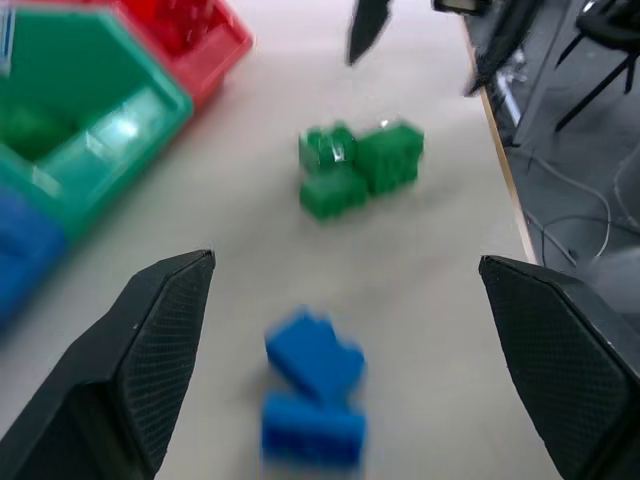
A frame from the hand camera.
<question>Under 0.4 m from the camera, the spot at pixel x=350, y=158?
Options: No | Yes</question>
<answer>Yes</answer>
<question>Say which is more distant from the camera: the spot at pixel x=126, y=176 or the spot at pixel x=608, y=321.
Options: the spot at pixel x=126, y=176 | the spot at pixel x=608, y=321</question>
<answer>the spot at pixel x=126, y=176</answer>
<question>Distance from camera: which is greater, the spot at pixel x=309, y=322 or the spot at pixel x=367, y=139?
Options: the spot at pixel x=367, y=139 | the spot at pixel x=309, y=322</question>
<answer>the spot at pixel x=367, y=139</answer>
<question>Camera distance of the spot at pixel x=501, y=259?
Options: 0.10 m | 0.30 m | 0.17 m</question>
<answer>0.10 m</answer>
<question>depth of the spot at pixel x=328, y=433
Options: 0.05 m | 0.08 m | 0.12 m</question>
<answer>0.12 m</answer>
